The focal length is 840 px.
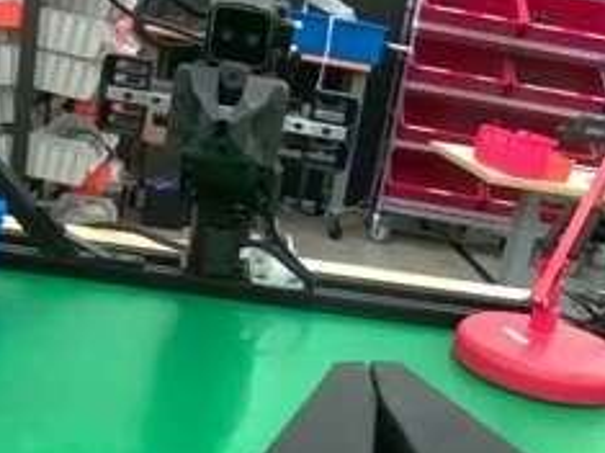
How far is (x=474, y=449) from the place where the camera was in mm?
78

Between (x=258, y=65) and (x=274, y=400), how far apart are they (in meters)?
0.249

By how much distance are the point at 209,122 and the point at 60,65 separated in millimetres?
2308

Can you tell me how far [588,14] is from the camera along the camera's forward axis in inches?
179.35

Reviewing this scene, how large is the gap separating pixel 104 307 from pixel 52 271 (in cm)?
8.6

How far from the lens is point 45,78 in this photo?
276.0 cm

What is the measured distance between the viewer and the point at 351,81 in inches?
171.40

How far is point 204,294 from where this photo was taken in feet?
2.511

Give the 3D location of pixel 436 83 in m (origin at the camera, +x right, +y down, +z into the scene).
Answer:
(0.712, -0.762, 4.510)

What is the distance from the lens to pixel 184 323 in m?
0.693

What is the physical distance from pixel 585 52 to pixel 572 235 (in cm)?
409.7

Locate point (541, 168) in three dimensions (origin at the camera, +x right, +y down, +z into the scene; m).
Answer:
(0.755, -0.182, 2.664)

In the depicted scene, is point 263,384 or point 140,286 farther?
point 140,286

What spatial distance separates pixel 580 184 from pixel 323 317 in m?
2.047

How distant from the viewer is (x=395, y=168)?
4.720 metres

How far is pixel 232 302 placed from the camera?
2.510 ft

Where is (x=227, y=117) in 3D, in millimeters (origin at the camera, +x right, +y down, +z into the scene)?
(-55, -79, 610)

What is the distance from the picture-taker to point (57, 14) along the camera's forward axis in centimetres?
271.6

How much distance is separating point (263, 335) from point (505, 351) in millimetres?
200
